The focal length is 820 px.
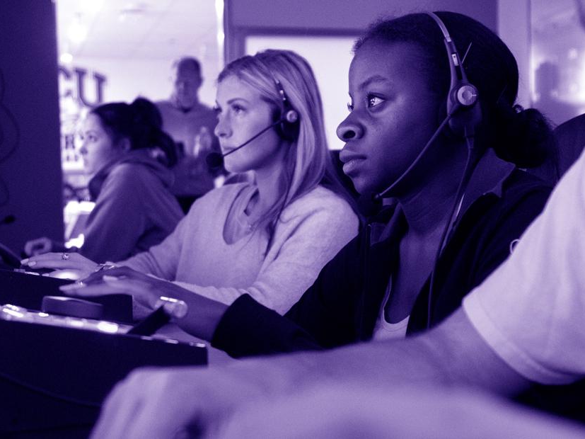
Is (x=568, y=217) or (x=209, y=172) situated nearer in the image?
(x=568, y=217)

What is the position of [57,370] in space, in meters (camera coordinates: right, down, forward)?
(-0.20, 0.13, 0.68)

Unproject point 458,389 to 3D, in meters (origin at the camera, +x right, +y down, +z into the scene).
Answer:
(0.05, 0.05, 0.25)

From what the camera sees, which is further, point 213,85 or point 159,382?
point 213,85

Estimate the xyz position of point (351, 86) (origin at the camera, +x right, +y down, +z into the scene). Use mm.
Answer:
(95, -212, 1306)

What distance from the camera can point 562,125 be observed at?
1.32 m

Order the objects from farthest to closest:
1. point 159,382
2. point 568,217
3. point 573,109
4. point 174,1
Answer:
point 174,1 → point 573,109 → point 568,217 → point 159,382

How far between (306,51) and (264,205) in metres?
2.46

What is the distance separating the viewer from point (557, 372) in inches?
28.1

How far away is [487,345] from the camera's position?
714mm

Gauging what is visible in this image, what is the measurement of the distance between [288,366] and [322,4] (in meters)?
3.85

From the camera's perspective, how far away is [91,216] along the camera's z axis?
2905 millimetres

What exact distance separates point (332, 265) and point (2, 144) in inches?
113

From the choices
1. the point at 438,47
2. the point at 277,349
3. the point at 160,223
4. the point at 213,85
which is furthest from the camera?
the point at 160,223

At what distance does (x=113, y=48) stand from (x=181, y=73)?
587 cm

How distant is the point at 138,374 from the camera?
0.48 m

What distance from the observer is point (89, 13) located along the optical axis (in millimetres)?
8193

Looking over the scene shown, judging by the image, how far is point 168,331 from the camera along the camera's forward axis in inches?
52.6

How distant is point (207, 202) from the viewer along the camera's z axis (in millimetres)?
2159

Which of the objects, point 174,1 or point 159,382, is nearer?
point 159,382

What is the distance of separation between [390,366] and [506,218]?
1.40ft

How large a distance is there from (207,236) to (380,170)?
86 cm

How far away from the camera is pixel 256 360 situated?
600 millimetres
